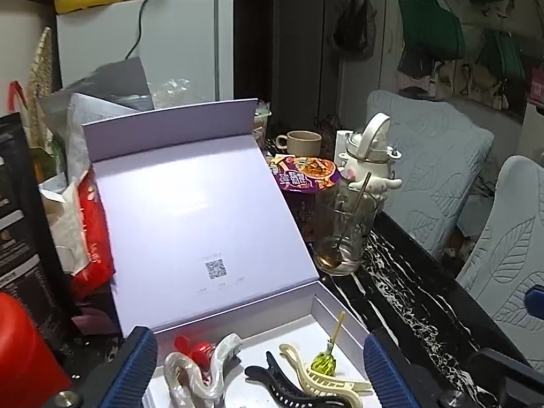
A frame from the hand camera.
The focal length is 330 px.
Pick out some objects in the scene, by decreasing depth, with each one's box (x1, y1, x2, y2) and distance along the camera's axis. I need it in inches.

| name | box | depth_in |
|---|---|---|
| beige mug | [276, 131, 322, 157] | 30.2 |
| glass cup | [313, 180, 378, 276] | 16.7 |

